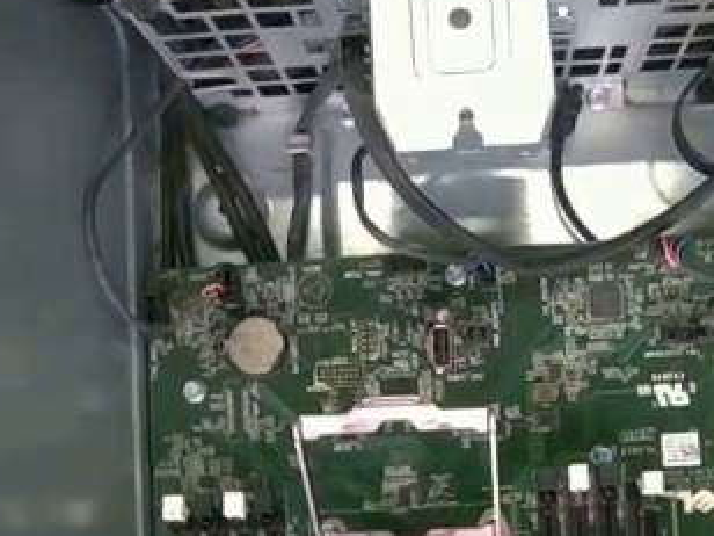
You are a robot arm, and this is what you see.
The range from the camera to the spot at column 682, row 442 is 30.2 centimeters.
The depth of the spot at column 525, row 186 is 34.2 centimeters.
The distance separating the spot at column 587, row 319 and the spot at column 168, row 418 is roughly 15.1 centimeters.
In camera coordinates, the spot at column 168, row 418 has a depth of 33.0 centimeters.
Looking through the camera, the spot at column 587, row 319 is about 31.5 centimeters away.
